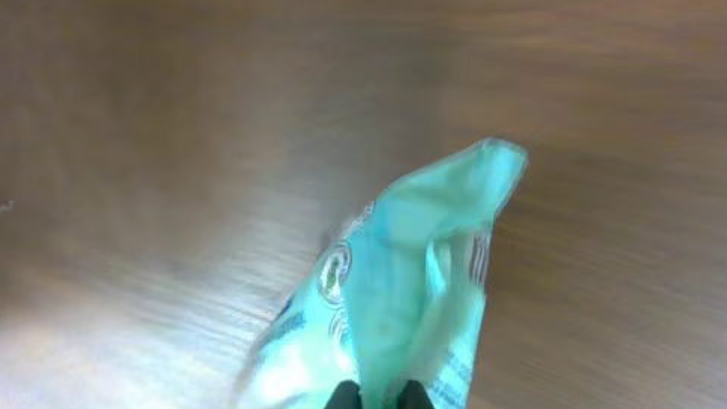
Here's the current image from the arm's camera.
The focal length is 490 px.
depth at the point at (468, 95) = 158 millimeters
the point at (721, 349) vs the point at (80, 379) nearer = the point at (721, 349)
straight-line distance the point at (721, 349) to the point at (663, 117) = 69 millimeters
